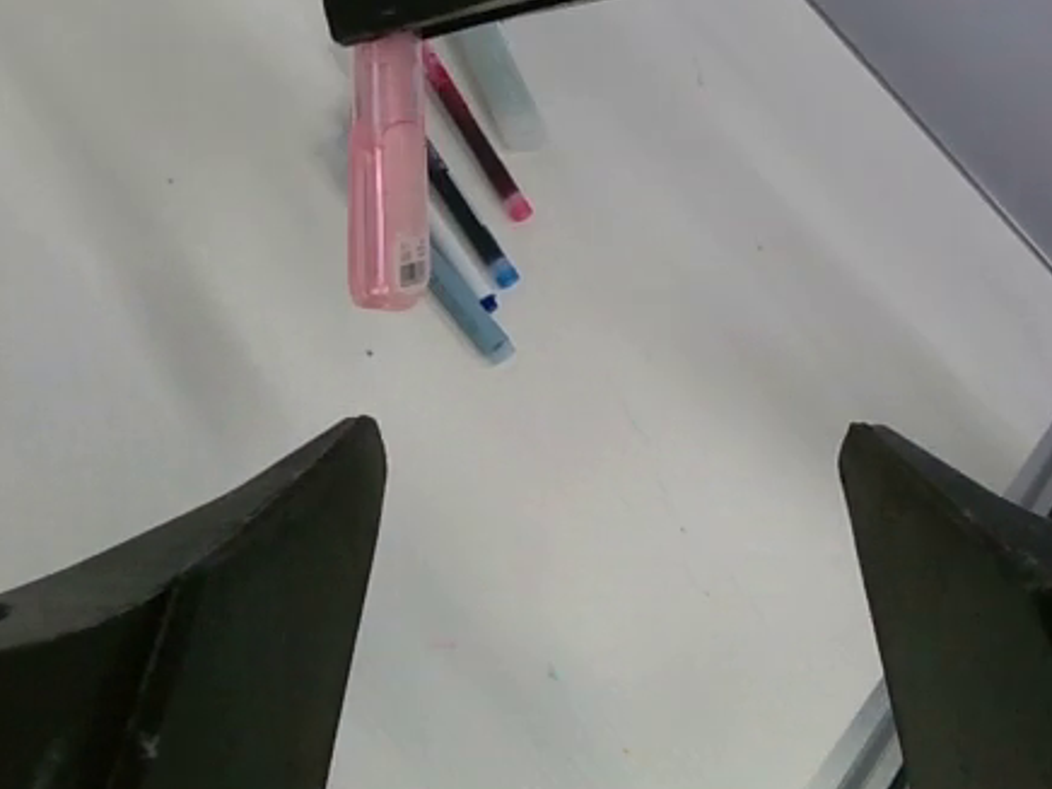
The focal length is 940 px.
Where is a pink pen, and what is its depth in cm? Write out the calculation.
Location: (387, 148)
Opposite edges: (388, 37), (388, 310)
Size in pixels = 310 - 37 = 273 px
Real size: about 6.8 cm
Distance from the camera = focal length * real size / size in pixels = 940 * 6.8 / 273 = 23.4 cm
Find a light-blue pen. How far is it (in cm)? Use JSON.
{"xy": [452, 288], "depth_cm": 38.4}
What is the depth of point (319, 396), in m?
0.337
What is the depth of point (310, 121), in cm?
40.1
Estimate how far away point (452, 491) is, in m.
0.344
